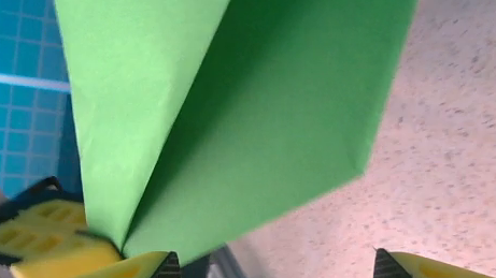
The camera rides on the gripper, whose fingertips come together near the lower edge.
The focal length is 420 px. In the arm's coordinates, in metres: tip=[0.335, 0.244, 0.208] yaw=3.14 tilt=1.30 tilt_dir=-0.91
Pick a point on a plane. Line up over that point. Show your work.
Plane: pixel (238, 47)
Going straight down, the gripper lands: right of the image
Gap right in the image ≈ -0.020 m
Gap up in the image ≈ 0.069 m
Image right, in the arm's axes = (cos(yaw), sin(yaw)) = (cos(3.14), sin(3.14)) = (-1.000, 0.002)
Image up, in the arm's axes = (-sin(yaw), cos(yaw)) = (-0.002, -1.000)
Move = gap right * image right + gap up * image up = -0.020 * (-1.000, 0.002) + 0.069 * (-0.002, -1.000) = (0.020, -0.069) m
Goal = tip + move = (0.335, 0.244) + (0.020, -0.069) = (0.355, 0.175) m
Length of the move = sqrt(0.020^2 + (-0.069)^2) = 0.072 m
Lined up to begin with (within 0.02 m)? 0.072 >= 0.02, so no
